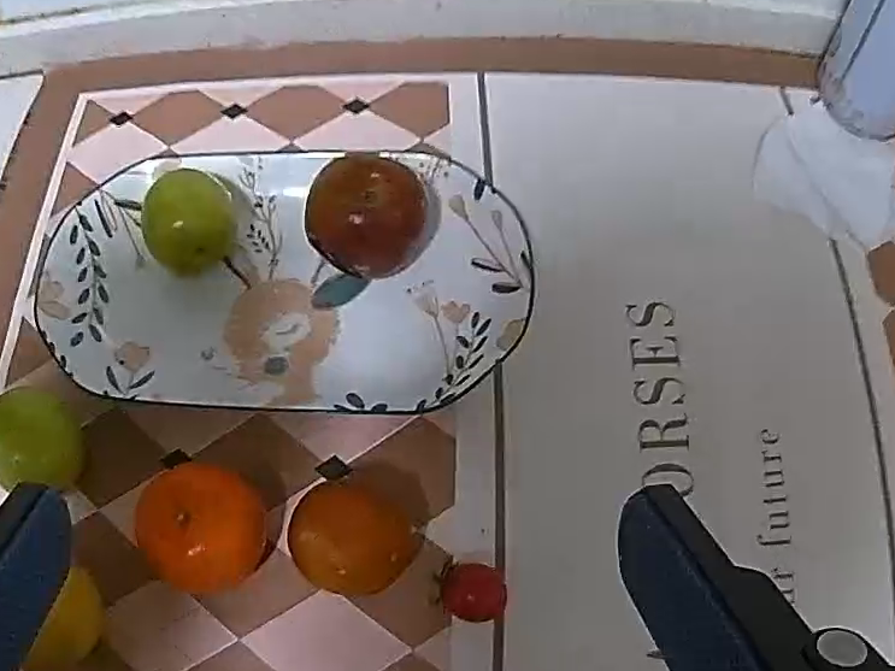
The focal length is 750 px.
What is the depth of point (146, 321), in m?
0.415
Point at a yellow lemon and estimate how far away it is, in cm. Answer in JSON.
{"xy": [69, 635], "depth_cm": 30.3}
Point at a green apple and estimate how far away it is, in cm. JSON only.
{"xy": [189, 222], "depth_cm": 39.1}
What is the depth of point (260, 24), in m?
0.502
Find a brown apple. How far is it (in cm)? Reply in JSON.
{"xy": [363, 200], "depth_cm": 37.0}
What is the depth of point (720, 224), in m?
0.413
